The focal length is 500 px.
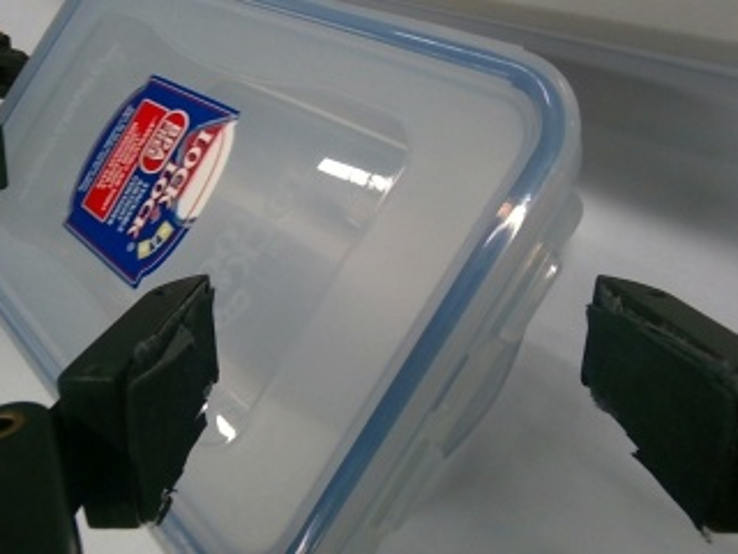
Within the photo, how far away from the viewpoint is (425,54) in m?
0.108

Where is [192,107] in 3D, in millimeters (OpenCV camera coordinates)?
(-47, -45, 132)

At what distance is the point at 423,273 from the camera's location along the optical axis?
0.095 meters

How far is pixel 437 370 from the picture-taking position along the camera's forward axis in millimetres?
92

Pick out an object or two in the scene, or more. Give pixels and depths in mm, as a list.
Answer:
- container [310, 220]: 108 mm

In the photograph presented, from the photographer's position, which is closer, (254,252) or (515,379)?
(254,252)

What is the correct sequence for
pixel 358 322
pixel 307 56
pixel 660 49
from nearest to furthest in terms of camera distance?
pixel 358 322 < pixel 307 56 < pixel 660 49

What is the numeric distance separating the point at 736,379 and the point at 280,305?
0.256 feet

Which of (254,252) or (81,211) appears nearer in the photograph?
(254,252)

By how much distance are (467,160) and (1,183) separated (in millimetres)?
152

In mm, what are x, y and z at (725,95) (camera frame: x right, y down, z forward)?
(102, -52, 145)

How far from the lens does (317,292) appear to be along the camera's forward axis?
0.339ft

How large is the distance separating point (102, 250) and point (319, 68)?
7.5cm

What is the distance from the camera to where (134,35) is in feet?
0.504

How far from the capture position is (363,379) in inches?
3.74

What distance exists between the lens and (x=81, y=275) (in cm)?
13.4

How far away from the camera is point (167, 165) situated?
0.130 m

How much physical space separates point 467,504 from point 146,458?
0.348ft
